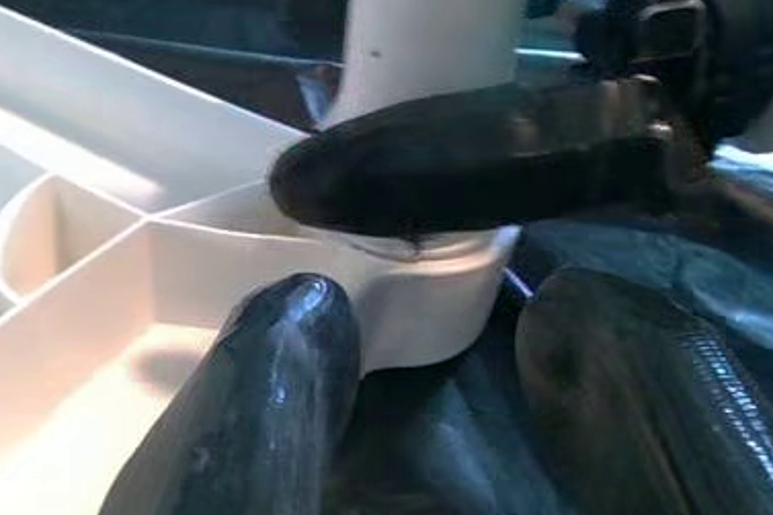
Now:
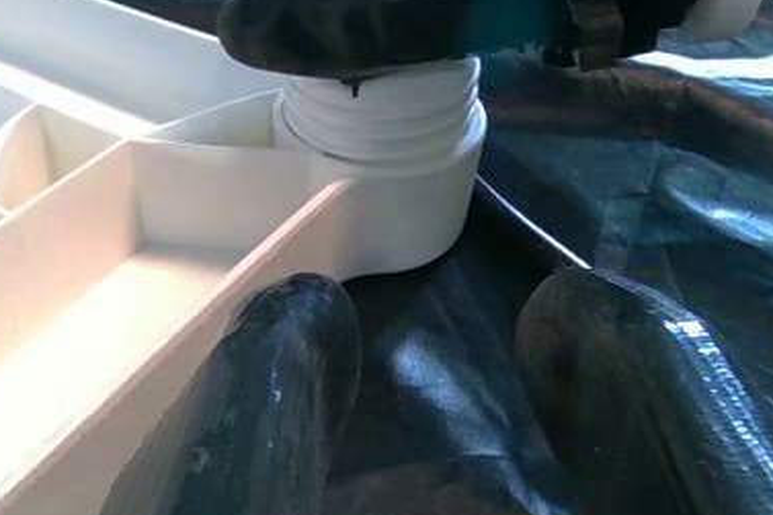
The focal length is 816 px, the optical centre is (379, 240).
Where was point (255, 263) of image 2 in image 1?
hidden
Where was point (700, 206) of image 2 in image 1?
[722, 307]
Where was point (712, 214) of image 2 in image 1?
[735, 316]
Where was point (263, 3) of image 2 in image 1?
moved
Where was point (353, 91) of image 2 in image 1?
moved
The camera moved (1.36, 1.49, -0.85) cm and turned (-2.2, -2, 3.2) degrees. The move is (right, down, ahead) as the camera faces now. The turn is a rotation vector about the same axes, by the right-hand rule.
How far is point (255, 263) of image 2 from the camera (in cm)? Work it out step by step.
Same point in image 1: hidden, so can't triangulate
Estimated depth ≈ 16.3 cm
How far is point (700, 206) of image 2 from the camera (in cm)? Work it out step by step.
Same point in image 1: (722, 307)
Lens distortion: small
Without the rotation = (722, 307) rotated by (2.2, 2, -3.2) degrees = (758, 256)
Parallax in x = 758 − 700 = 58 px
Pixels from centre = 758 − 379 = 379 px
Depth = (focal length × move right − pixels from centre × move ahead) ÷ parallax = (816 × 1.36 − 379 × (-0.85)) ÷ 58 = (1109.76 − (-322.15)) ÷ 58 = 1431.91 ÷ 58 = 24.7 cm
